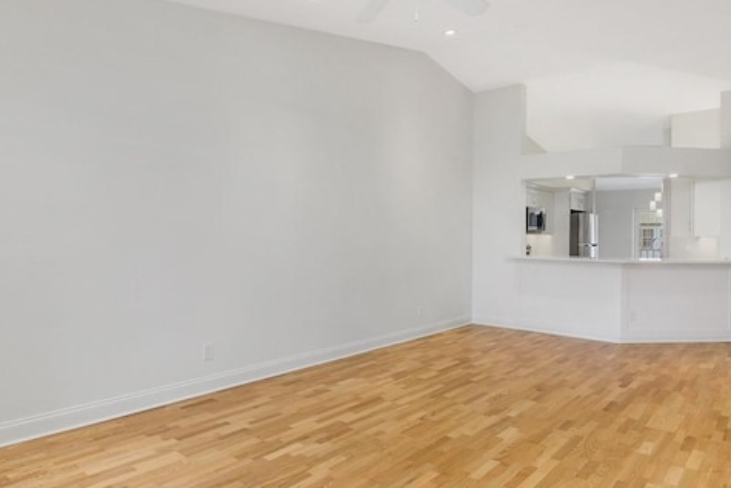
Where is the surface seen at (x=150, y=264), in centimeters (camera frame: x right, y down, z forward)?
(-164, 15, 381)

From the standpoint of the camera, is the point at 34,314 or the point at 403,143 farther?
the point at 403,143

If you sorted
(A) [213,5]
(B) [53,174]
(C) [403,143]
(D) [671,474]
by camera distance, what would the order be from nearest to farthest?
1. (D) [671,474]
2. (B) [53,174]
3. (A) [213,5]
4. (C) [403,143]

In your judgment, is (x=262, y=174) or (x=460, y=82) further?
(x=460, y=82)

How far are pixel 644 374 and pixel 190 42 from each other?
196 inches

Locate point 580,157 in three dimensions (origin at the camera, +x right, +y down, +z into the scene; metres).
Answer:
(2.68, -1.07, 6.21)

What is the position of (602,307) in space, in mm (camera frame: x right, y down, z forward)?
(2906, 770, 6160)

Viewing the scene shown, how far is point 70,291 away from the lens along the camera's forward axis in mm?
3419

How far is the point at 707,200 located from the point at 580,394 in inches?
148

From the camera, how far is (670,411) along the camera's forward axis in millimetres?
3775

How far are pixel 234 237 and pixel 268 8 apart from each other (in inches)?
77.4

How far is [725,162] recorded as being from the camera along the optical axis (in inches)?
232

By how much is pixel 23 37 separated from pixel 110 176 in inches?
39.3

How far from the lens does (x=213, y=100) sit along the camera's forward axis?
163 inches

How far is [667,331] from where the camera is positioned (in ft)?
19.9

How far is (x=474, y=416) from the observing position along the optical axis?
12.0 feet

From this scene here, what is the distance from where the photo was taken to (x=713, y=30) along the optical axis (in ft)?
15.7

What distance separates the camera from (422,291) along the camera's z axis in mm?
6324

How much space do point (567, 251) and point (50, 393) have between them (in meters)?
6.93

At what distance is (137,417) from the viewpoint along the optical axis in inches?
144

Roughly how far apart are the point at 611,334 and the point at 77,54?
6113 mm

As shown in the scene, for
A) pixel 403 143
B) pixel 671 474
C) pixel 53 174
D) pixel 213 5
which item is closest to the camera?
pixel 671 474

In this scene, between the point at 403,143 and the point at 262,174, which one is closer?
the point at 262,174
